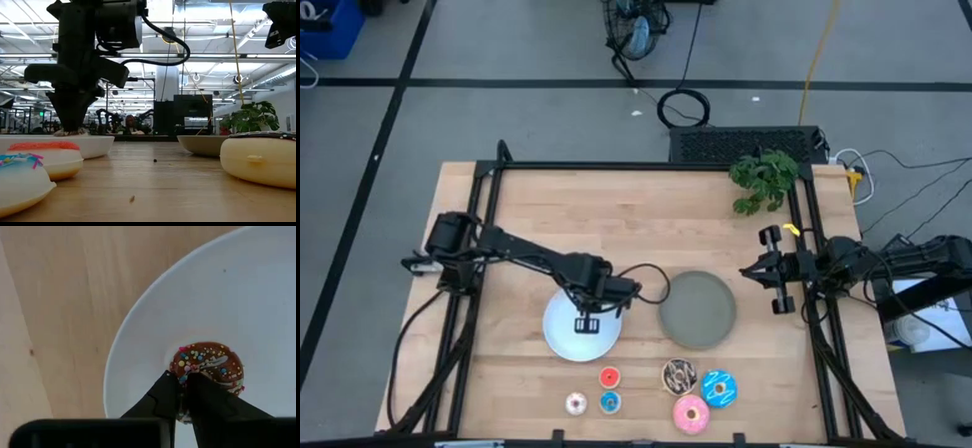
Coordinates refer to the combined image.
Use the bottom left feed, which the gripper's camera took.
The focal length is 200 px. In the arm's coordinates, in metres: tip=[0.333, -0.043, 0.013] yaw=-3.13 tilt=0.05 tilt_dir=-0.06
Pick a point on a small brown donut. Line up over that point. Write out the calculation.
Small brown donut: pixel (209, 364)
Going straight down, the gripper lands at: (178, 359)
Gap right in the picture ≈ 0.015 m
Gap up in the picture ≈ 0.009 m, ignoring height (the point only appears below the landing spot because of the viewpoint)
Picture right, in the arm's axes = (cos(yaw), sin(yaw)) = (cos(-3.13), sin(-3.13)) = (-1.000, -0.012)
Picture up, in the arm's axes = (-sin(yaw), cos(yaw)) = (0.012, -1.000)
Move = gap right · picture right + gap up · picture up = 0.015 · (-1.000, -0.012) + 0.009 · (0.012, -1.000) = (-0.015, -0.009) m
Goal = tip + move = (0.333, -0.043) + (-0.015, -0.009) = (0.318, -0.052) m
Length of the move = √((-0.015)² + (-0.009)²) = 0.017 m
Lined up before the move (within 0.02 m)? 0.017 < 0.02, so yes
